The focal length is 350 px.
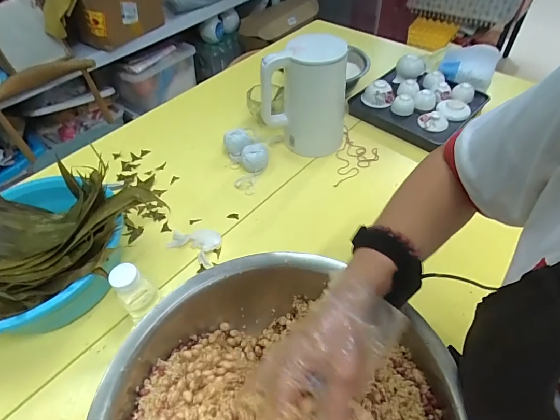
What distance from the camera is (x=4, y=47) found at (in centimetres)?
126.9

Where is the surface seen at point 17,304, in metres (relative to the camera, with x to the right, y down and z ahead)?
(-0.377, 0.136, 0.504)

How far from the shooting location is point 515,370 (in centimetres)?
22.2

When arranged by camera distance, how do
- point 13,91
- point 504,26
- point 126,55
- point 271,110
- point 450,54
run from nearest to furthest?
point 271,110, point 450,54, point 13,91, point 126,55, point 504,26

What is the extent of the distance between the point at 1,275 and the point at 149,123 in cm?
51.8

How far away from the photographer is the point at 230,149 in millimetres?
815

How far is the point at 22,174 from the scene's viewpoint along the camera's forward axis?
149.5 cm

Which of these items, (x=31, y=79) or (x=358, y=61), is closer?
(x=358, y=61)

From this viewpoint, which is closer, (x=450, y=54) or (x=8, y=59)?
(x=450, y=54)

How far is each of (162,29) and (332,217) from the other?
113.4 centimetres

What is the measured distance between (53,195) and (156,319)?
0.38 metres

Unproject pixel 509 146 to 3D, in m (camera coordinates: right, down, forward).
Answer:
(0.192, -0.053, 0.293)

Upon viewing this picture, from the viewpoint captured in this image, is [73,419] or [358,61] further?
[358,61]

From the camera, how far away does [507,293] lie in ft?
0.84

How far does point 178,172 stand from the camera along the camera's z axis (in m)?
0.79

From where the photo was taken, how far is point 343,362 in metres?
0.30

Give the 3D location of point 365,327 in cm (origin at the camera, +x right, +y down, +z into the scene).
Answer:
(7.6, 10.5, 31.1)

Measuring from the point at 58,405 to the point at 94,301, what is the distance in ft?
0.51

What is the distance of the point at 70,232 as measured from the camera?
610 mm

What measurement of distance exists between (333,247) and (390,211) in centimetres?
31.8

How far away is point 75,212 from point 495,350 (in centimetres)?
66.4

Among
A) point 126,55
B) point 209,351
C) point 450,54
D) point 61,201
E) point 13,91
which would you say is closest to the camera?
point 209,351

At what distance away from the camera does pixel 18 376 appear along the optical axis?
0.53 meters
